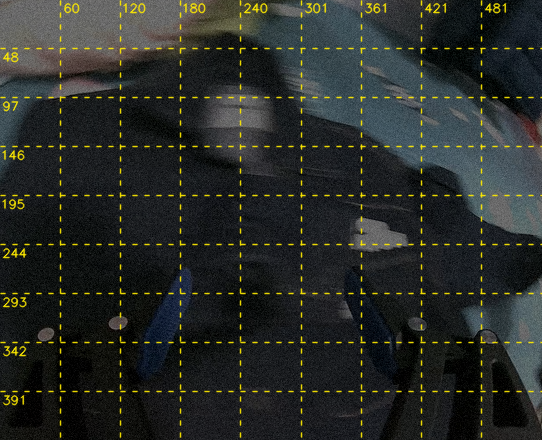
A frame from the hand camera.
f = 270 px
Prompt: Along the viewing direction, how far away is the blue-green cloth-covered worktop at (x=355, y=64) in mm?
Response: Its depth is about 402 mm.

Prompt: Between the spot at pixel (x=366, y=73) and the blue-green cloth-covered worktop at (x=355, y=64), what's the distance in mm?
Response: That's roughly 28 mm.

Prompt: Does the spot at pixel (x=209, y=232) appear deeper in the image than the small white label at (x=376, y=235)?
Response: no

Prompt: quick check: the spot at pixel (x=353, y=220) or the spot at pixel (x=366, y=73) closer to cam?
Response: I'd say the spot at pixel (x=353, y=220).

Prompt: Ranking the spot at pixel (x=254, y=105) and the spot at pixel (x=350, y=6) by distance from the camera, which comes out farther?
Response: The spot at pixel (x=350, y=6) is farther.

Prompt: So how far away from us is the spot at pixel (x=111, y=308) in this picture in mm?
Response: The spot at pixel (x=111, y=308) sits about 145 mm away.

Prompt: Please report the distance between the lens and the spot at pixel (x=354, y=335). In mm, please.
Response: Approximately 189 mm.

